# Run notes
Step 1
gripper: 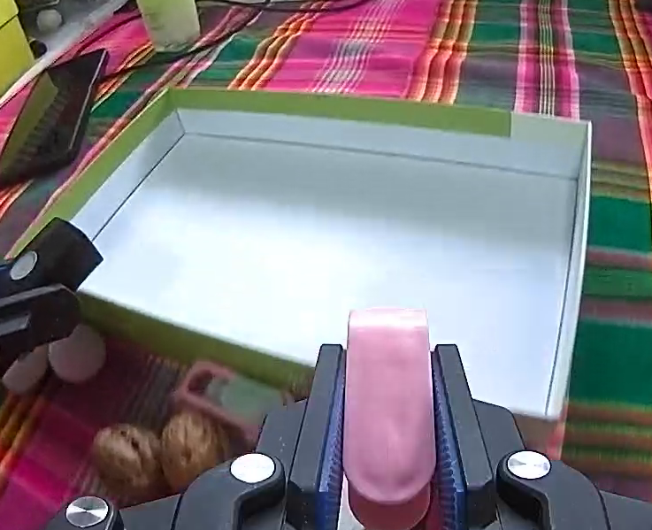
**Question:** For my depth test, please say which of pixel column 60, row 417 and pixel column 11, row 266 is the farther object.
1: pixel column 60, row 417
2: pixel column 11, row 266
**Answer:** 1: pixel column 60, row 417

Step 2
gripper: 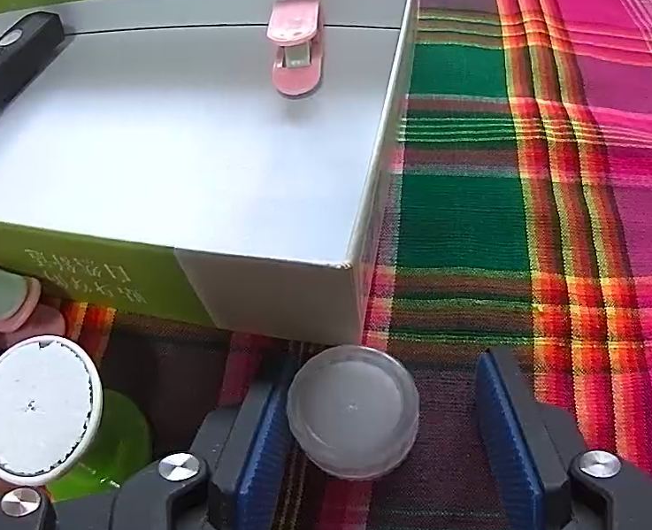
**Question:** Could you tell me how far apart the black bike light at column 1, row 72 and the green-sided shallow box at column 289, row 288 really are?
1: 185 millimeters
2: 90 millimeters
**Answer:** 1: 185 millimeters

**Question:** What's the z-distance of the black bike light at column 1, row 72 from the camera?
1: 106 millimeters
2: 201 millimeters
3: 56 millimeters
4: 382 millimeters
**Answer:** 2: 201 millimeters

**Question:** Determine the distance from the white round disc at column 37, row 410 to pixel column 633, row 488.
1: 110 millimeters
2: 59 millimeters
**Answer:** 1: 110 millimeters

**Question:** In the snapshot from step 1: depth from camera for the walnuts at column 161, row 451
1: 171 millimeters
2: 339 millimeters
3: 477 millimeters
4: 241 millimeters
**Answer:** 1: 171 millimeters

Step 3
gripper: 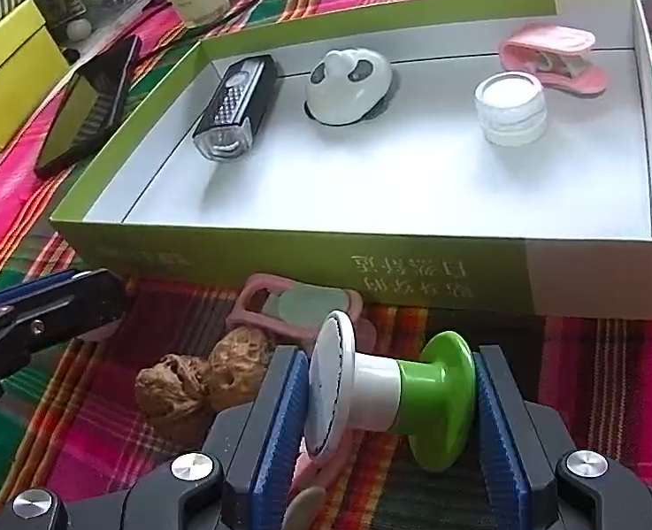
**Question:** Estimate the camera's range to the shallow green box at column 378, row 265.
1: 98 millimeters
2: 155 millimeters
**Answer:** 2: 155 millimeters

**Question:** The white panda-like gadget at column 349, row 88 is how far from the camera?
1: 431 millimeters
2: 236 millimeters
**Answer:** 2: 236 millimeters

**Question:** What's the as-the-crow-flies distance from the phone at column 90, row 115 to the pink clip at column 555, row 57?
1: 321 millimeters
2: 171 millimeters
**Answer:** 1: 321 millimeters

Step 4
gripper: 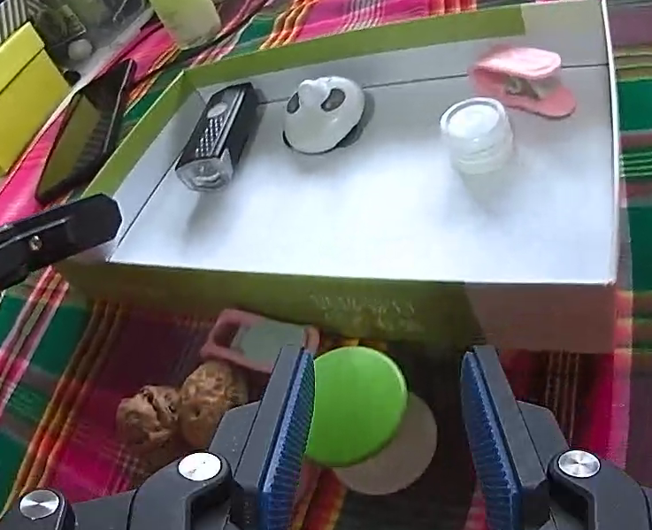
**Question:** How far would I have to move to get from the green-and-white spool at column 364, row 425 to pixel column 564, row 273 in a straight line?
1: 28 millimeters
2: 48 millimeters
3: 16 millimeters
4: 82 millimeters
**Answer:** 4: 82 millimeters

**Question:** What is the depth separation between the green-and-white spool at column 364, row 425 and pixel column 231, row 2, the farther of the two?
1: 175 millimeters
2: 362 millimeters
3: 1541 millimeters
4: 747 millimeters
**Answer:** 2: 362 millimeters

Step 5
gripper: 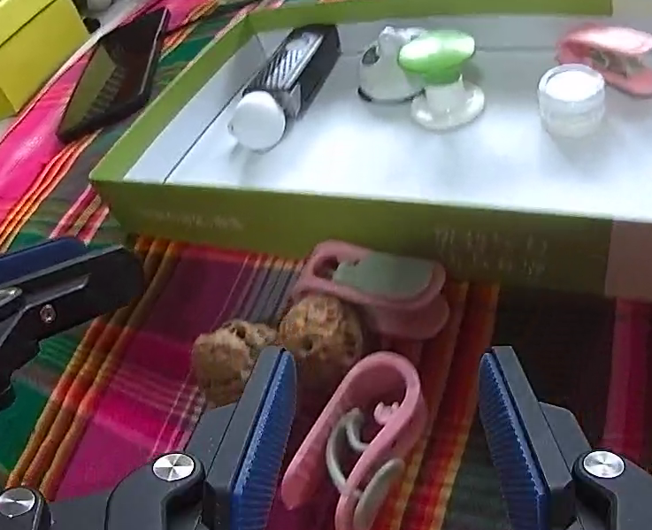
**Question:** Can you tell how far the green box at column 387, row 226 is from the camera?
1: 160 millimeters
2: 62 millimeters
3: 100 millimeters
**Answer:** 1: 160 millimeters

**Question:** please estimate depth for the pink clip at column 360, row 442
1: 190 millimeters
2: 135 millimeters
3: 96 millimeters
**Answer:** 2: 135 millimeters

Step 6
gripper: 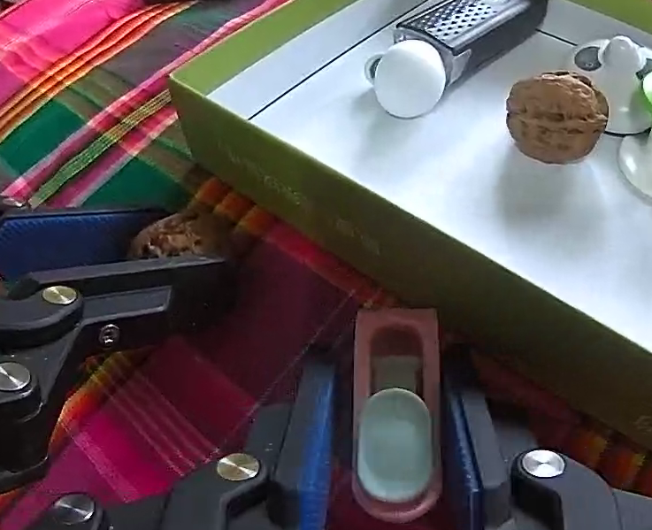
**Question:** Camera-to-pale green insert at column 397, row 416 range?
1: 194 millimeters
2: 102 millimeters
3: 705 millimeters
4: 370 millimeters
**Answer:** 2: 102 millimeters

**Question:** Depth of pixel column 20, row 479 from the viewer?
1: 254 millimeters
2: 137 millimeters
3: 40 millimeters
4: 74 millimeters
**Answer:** 4: 74 millimeters

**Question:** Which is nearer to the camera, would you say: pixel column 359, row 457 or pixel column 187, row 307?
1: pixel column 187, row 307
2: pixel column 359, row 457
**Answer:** 2: pixel column 359, row 457

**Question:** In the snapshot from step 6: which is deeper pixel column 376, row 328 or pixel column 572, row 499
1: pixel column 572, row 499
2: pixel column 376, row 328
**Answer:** 2: pixel column 376, row 328

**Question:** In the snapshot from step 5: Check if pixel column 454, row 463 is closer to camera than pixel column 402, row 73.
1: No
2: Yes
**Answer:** 2: Yes

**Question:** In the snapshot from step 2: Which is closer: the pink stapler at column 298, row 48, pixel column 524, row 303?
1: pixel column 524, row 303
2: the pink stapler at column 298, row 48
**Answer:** 1: pixel column 524, row 303

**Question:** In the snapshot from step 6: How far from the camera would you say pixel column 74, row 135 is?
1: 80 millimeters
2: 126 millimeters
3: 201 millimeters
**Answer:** 3: 201 millimeters

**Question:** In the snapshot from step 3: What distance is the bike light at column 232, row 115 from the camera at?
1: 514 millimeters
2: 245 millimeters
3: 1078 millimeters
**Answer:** 2: 245 millimeters

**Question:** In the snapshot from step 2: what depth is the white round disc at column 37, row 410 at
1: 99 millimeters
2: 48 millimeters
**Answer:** 1: 99 millimeters

